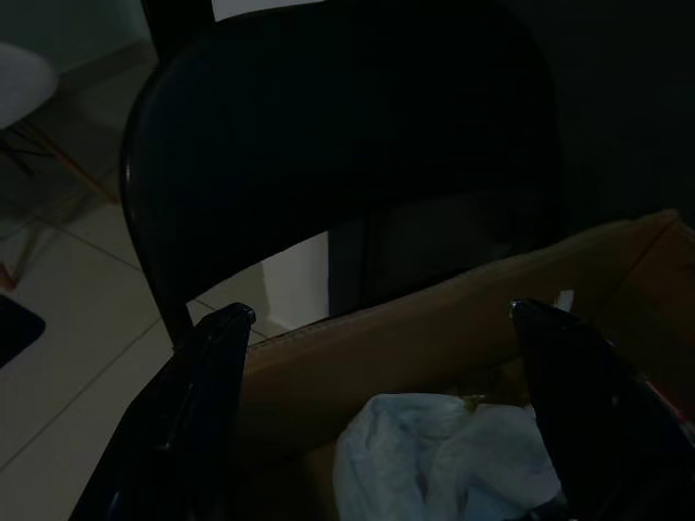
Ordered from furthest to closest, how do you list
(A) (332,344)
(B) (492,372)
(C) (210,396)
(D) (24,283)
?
(D) (24,283) > (B) (492,372) > (A) (332,344) > (C) (210,396)

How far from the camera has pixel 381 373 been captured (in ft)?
1.162

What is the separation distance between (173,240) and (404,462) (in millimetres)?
241

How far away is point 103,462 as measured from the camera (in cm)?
6.4

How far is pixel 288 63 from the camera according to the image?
34.5 cm

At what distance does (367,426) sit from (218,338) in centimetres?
29.6

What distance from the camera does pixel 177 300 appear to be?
14.22 inches

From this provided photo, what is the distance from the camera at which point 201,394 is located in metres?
0.075

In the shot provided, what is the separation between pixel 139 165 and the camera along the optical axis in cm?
32.4

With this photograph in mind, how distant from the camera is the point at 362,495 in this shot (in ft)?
1.008

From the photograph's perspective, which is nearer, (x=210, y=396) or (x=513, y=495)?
(x=210, y=396)

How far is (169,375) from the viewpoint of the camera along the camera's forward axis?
0.077m

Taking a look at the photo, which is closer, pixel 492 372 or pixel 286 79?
pixel 286 79

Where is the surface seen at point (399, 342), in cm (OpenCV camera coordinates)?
(3.5, 6.2, 33.2)

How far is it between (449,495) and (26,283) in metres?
1.137

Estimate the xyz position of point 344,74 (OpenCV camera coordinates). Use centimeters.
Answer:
(-0.6, -15.1, 36.4)

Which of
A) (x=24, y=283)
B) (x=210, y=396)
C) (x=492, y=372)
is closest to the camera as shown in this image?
(x=210, y=396)

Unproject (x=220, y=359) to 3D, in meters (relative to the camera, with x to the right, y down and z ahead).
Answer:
(-0.025, 0.019, 0.085)

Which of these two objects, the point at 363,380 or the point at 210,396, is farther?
the point at 363,380

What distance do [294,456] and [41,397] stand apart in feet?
2.409

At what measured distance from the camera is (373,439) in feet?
1.125

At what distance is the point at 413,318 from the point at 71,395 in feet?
2.763

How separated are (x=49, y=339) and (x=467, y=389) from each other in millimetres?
928
